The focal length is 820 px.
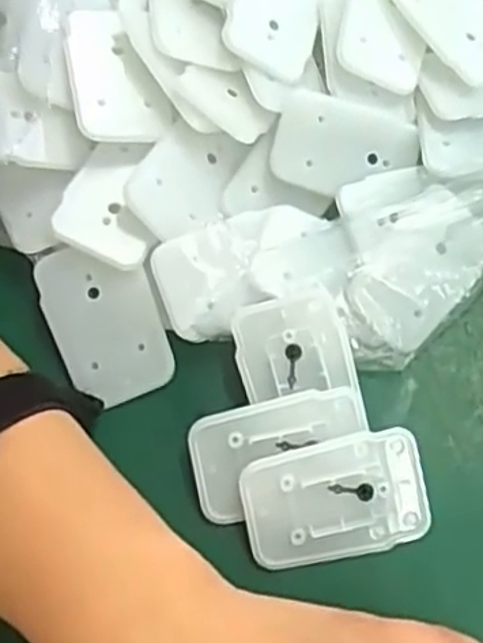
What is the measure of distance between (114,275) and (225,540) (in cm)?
11.5

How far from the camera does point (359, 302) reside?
34.3 cm

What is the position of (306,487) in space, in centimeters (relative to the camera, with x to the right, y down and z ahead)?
(2.5, 6.2, 32.4)

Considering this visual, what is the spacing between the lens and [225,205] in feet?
1.166

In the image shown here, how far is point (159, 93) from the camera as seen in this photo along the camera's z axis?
34.8 centimetres

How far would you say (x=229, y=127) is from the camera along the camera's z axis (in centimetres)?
35.3

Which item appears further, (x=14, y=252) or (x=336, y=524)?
(x=14, y=252)

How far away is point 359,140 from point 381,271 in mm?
63

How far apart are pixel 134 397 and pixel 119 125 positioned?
4.53 inches

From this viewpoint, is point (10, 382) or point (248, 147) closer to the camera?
point (10, 382)

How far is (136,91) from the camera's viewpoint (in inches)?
13.73

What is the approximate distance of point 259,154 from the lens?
1.168 feet

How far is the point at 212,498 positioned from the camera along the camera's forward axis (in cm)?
33.3

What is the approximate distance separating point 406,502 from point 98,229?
0.166m

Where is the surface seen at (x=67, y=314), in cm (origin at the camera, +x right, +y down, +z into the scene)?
(-7.3, -0.4, 35.1)

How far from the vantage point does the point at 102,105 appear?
0.343 metres

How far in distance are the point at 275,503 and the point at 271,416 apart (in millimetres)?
32

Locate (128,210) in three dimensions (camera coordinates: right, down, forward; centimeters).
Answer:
(-4.9, -4.9, 35.1)

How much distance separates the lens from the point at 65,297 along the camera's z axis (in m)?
0.351

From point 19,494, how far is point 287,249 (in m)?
0.144

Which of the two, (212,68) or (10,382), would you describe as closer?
(10,382)
